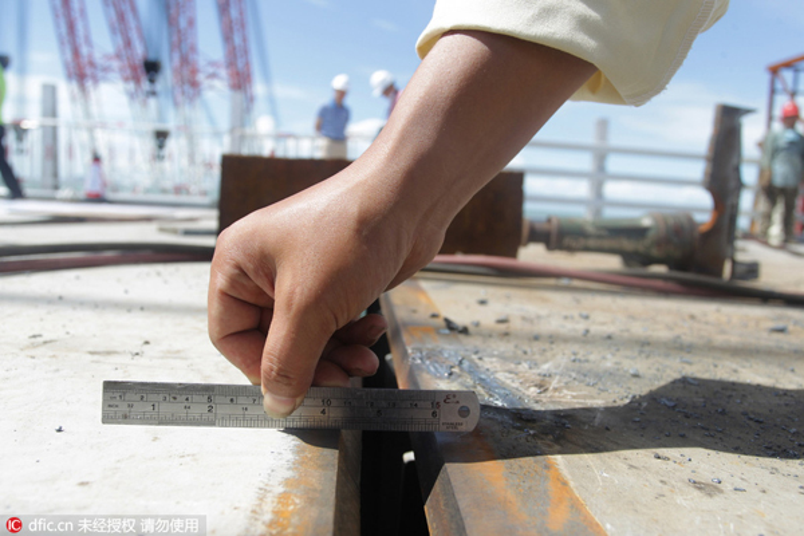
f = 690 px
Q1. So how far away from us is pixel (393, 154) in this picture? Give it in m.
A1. ~0.266m

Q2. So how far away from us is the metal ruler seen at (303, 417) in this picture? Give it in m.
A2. ~0.317m

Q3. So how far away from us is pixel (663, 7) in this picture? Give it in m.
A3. ~0.274m

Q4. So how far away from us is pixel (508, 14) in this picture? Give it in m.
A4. ~0.255m

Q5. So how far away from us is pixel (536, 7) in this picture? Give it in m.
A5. ~0.255m

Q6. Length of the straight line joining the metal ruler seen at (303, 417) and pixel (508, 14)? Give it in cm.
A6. ~19.4cm

